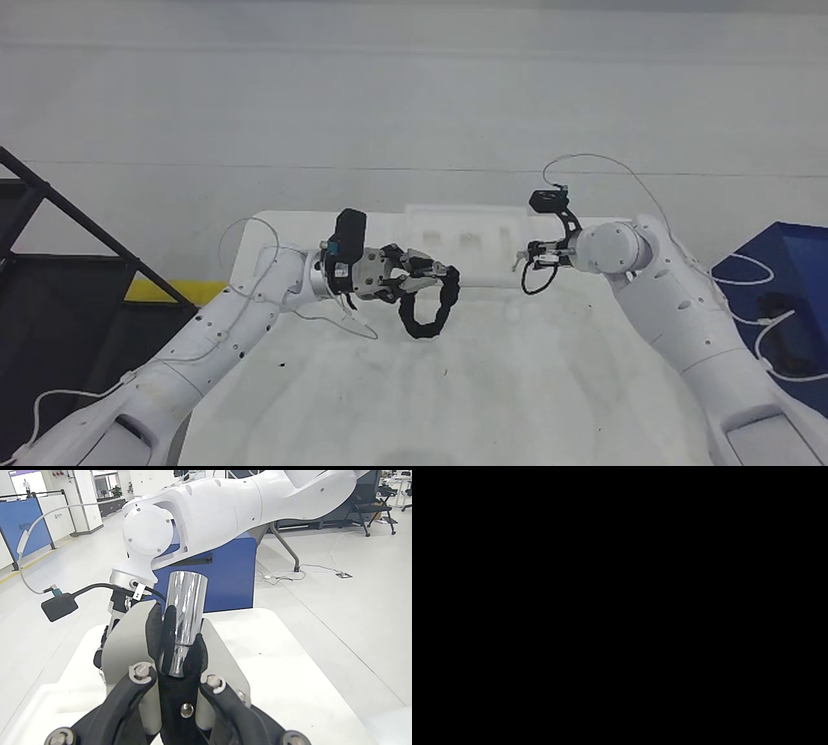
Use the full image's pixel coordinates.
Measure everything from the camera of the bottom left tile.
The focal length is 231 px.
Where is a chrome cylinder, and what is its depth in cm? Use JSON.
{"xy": [184, 616], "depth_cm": 12.3}
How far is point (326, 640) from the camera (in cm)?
154.4
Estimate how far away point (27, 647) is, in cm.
182.4
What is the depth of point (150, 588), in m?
0.376
